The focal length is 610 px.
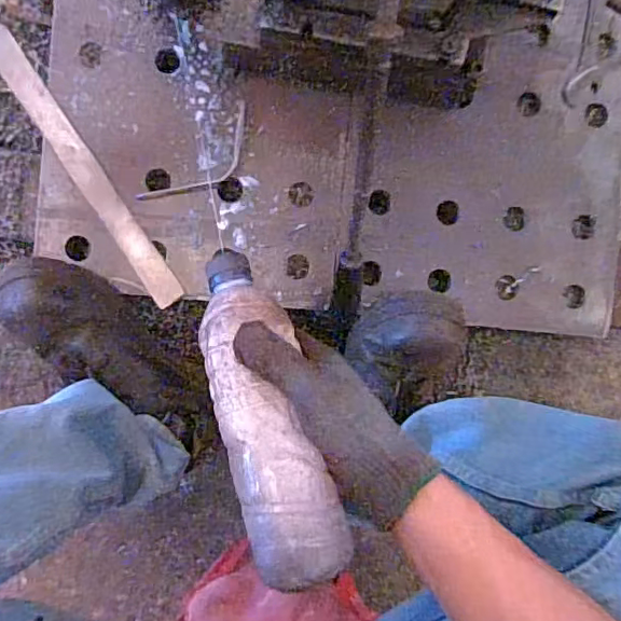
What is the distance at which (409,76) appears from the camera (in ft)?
2.031

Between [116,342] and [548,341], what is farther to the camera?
[548,341]

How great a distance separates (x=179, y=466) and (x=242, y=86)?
37.6cm

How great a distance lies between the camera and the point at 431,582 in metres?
0.376

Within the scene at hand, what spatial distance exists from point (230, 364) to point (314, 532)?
0.376 feet

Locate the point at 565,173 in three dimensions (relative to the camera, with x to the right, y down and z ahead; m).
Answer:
(0.269, -0.145, 0.654)

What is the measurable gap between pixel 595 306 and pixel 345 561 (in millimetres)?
436

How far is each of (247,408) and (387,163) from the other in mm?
351

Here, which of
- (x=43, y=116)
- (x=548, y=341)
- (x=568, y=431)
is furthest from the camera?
(x=548, y=341)

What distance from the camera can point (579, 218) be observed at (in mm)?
657

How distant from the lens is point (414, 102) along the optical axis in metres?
0.628

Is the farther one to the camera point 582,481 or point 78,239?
point 78,239

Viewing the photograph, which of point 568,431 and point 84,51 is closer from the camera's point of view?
point 568,431

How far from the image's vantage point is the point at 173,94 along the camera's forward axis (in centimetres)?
60.3

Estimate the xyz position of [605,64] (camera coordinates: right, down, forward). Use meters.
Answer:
(0.306, -0.256, 0.646)

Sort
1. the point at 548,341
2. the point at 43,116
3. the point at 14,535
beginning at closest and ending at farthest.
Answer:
the point at 14,535, the point at 43,116, the point at 548,341

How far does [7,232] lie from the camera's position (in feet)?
2.073

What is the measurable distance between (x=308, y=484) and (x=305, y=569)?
0.049 m

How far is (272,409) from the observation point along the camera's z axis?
0.383 m

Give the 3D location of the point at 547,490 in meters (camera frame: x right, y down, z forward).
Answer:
(0.170, 0.129, 0.444)

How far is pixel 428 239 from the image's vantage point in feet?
2.101

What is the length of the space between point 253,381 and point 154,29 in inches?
15.97

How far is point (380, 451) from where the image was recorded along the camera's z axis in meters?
0.376
